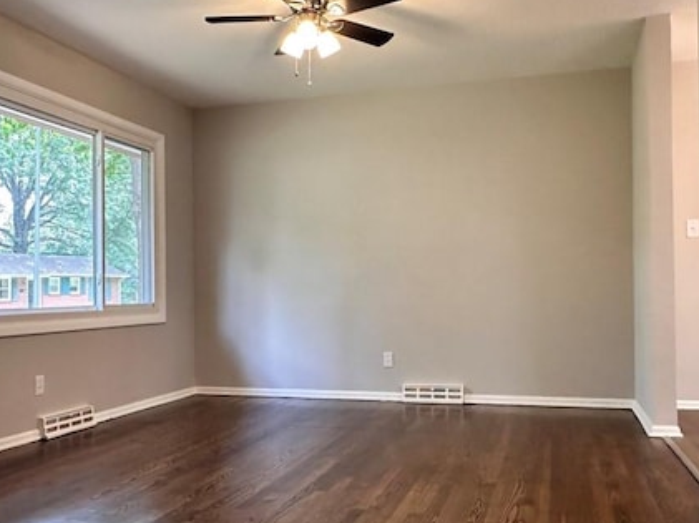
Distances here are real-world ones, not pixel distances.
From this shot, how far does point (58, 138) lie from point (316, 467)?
9.09ft

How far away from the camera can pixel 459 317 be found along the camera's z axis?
513 centimetres

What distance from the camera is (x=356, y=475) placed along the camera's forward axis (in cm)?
315

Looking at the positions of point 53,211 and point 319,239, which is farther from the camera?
point 319,239

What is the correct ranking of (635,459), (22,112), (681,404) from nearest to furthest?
1. (635,459)
2. (22,112)
3. (681,404)

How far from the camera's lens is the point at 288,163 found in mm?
5580

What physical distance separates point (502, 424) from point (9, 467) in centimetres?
291

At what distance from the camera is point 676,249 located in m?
4.75

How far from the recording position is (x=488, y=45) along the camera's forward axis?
433cm

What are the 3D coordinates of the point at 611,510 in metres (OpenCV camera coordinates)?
(1.05, 0.99, 2.59)

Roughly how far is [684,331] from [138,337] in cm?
406

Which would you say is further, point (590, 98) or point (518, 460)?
point (590, 98)

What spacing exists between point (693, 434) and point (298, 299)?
10.0ft

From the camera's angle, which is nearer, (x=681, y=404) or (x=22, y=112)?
(x=22, y=112)

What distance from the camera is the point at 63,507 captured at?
273cm

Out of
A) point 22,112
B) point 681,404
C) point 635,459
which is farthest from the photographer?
point 681,404

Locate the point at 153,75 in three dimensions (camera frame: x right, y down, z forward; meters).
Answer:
(-1.46, -1.39, 4.90)

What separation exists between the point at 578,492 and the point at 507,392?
219cm

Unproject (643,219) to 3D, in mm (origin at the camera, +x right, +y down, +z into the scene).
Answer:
(1909, -269, 4225)

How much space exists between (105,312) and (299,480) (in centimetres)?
229

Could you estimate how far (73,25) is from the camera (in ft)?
12.9

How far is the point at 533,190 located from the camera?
16.4 feet

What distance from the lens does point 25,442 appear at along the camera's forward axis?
12.7 feet
